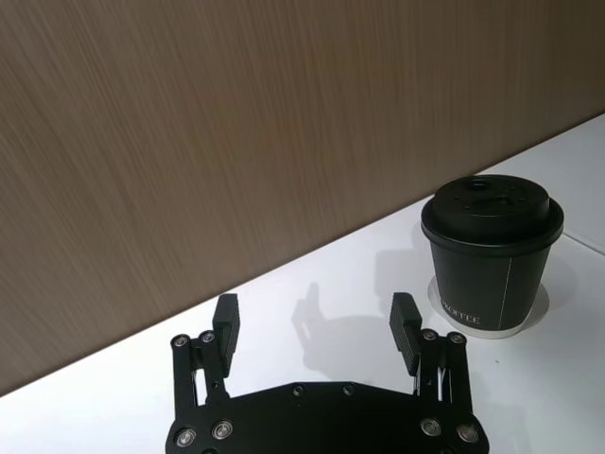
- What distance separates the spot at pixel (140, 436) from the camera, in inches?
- 9.3 in.
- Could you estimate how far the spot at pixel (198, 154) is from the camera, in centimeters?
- 32.5 cm.
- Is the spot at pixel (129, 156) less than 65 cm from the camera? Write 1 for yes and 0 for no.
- 1
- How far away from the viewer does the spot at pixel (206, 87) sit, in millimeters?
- 311 mm.
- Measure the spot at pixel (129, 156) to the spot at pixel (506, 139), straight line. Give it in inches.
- 18.8 in.
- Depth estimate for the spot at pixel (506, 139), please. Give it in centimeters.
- 51.4 cm.
